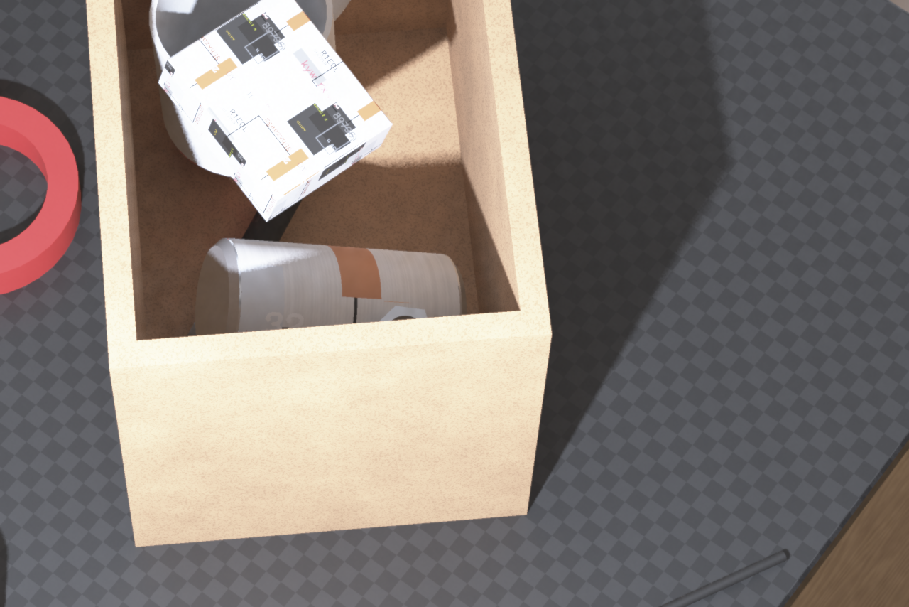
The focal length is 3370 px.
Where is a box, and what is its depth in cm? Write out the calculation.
Position in the image: (274, 104)
Edges: (216, 28), (333, 177)
Size in pixels = sqrt((333 - 216)^2 + (177 - 28)^2) = 189 px
Real size: about 9.1 cm
Distance = focal length * real size / size in pixels = 3370 * 9.1 / 189 = 162.3 cm
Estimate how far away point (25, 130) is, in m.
1.785
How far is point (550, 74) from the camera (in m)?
1.838
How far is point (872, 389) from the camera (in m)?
1.763
